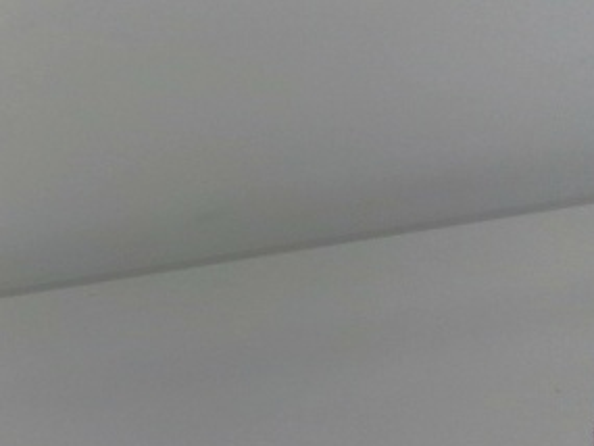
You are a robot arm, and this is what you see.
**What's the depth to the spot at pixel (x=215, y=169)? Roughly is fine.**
Close to 0.62 metres.

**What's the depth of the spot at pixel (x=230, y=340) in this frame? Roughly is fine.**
Estimated at 0.51 metres.

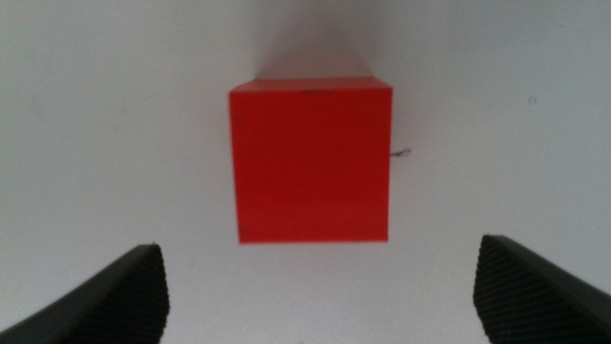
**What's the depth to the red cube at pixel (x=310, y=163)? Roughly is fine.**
Close to 0.13 metres.

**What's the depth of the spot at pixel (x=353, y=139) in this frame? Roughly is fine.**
Estimated at 0.13 metres.

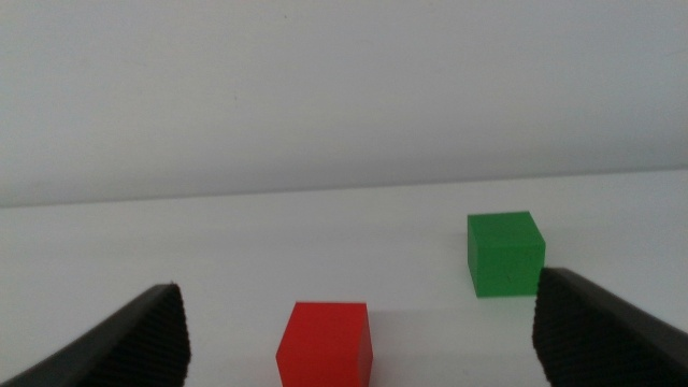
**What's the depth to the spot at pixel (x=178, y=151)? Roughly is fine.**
Close to 0.67 metres.

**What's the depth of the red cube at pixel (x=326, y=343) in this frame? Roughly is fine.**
Estimated at 0.28 metres.

